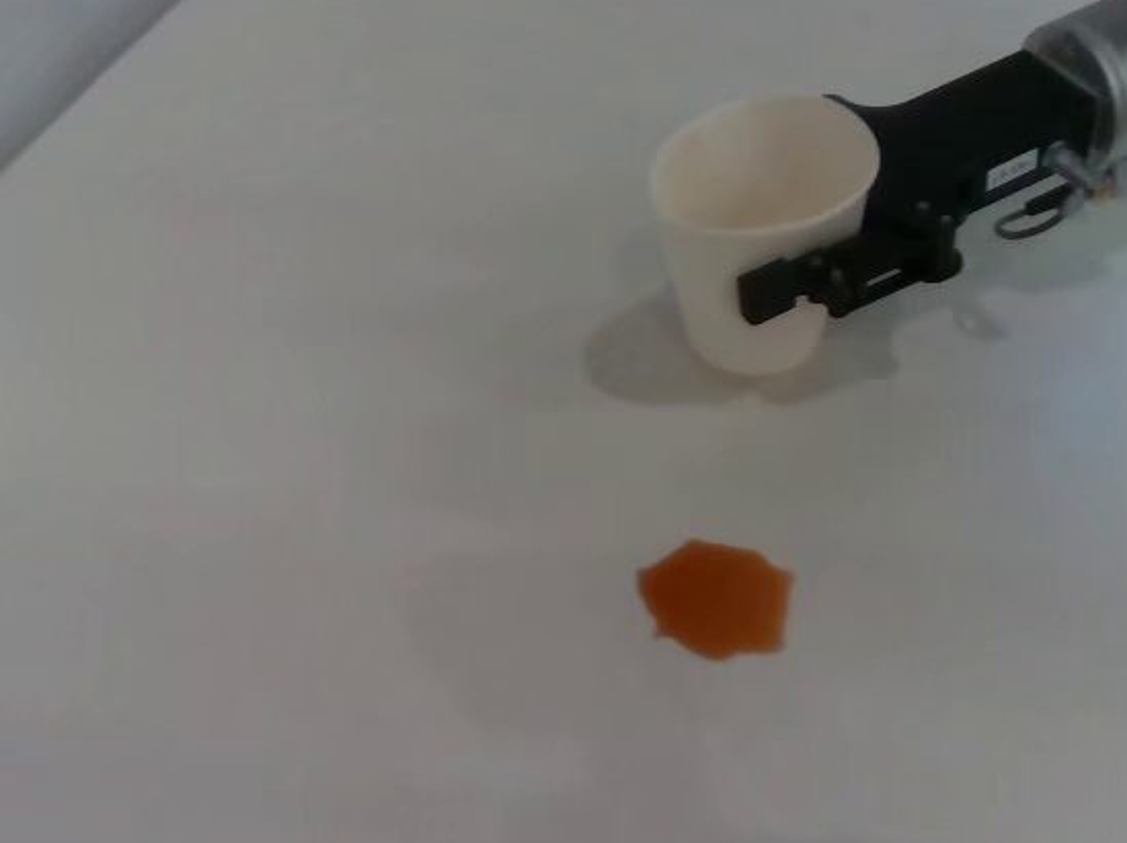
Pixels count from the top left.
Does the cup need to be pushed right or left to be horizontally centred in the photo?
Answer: Left
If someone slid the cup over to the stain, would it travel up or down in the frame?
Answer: Down
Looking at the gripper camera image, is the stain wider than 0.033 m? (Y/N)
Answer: Y
